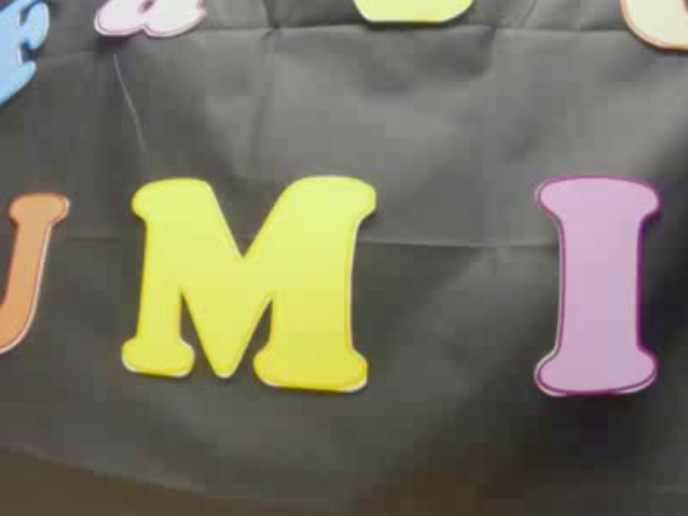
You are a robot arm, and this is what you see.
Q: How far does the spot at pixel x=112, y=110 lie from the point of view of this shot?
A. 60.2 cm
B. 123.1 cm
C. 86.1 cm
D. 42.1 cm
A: C. 86.1 cm
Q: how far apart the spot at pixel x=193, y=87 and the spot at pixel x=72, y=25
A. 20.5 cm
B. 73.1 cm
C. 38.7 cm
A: C. 38.7 cm
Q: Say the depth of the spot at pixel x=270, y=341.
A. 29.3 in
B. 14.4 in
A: A. 29.3 in
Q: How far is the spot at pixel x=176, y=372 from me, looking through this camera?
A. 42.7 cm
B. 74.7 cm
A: B. 74.7 cm
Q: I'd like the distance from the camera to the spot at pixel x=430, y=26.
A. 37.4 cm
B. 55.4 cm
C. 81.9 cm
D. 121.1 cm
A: C. 81.9 cm
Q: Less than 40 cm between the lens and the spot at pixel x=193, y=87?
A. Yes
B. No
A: B. No
